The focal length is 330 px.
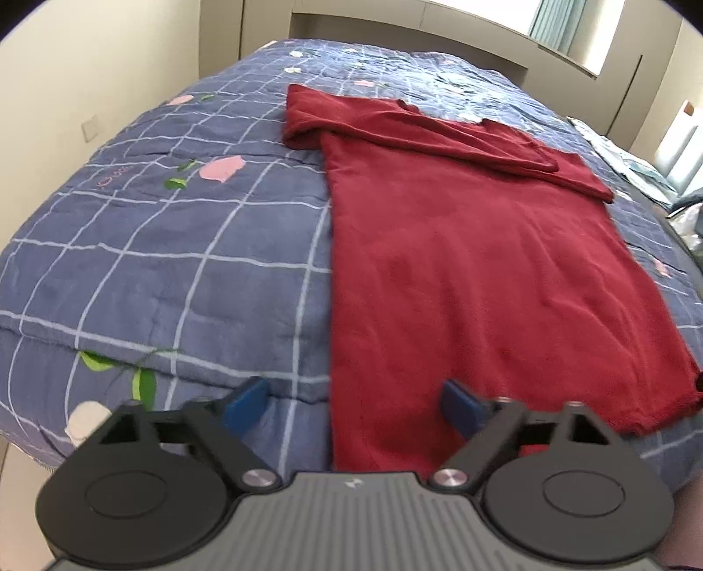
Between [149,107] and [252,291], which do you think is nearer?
[252,291]

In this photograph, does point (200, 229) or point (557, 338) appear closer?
point (557, 338)

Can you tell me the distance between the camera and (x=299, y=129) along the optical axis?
0.983 feet

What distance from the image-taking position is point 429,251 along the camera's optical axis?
0.224 m

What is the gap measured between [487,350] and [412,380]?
0.054 meters

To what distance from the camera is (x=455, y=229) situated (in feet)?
0.815

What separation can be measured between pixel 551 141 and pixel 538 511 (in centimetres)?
73.0

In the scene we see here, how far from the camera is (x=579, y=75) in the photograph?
123.1 centimetres

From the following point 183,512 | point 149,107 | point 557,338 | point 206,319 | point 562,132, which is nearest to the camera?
point 183,512

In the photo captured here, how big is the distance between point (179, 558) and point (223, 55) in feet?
6.839

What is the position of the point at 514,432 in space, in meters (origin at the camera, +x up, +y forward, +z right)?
(-0.036, 0.078, 0.044)

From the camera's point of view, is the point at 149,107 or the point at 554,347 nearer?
the point at 554,347

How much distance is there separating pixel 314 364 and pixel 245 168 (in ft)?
0.663

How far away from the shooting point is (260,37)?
1275mm

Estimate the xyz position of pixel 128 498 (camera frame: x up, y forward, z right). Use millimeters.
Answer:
(-38, 44, -45)

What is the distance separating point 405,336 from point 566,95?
7.076 feet

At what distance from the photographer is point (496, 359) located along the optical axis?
17.5 cm

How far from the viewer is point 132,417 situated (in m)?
0.078

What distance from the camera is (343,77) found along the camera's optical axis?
0.554 meters

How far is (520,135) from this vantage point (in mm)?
459

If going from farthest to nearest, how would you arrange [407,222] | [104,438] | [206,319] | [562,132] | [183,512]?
1. [562,132]
2. [407,222]
3. [206,319]
4. [104,438]
5. [183,512]

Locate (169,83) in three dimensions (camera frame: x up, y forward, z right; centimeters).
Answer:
(112.6, 117.3, -94.6)

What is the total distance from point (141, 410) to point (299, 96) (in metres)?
0.389
